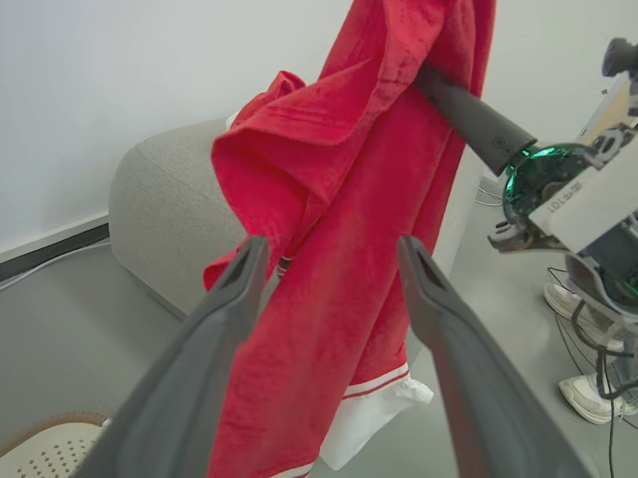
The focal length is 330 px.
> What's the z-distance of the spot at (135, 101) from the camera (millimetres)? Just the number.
580
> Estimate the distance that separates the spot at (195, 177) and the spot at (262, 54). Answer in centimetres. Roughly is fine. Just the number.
49
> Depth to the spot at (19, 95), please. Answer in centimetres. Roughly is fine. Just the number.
43
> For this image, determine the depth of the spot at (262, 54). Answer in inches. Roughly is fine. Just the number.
30
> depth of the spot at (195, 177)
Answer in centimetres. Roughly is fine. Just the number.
44
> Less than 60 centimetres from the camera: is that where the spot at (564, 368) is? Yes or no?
no
